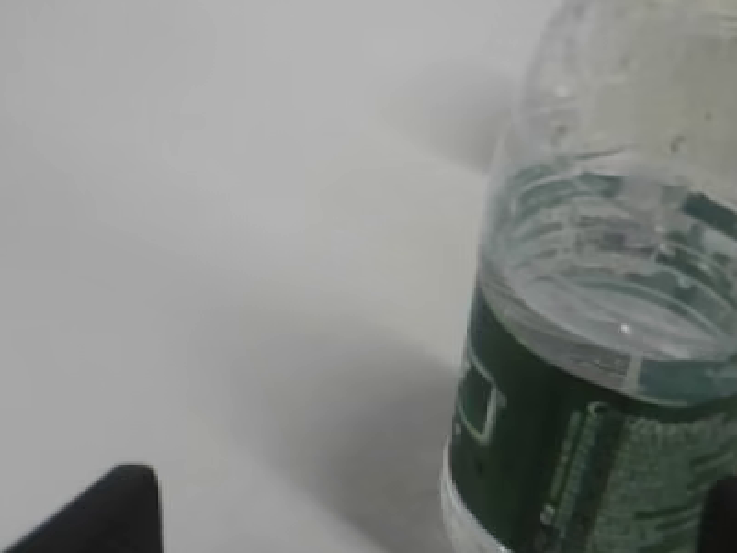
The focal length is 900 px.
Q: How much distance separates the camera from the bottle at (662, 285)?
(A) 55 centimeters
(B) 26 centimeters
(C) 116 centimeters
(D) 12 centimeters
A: (D)
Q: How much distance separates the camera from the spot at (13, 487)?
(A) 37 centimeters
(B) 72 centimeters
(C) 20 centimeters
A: (C)
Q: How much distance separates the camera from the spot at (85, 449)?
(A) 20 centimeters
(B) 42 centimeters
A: (A)
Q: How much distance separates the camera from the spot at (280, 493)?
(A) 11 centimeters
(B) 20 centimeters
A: (B)
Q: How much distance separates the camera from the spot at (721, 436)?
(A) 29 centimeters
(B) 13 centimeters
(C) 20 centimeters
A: (B)
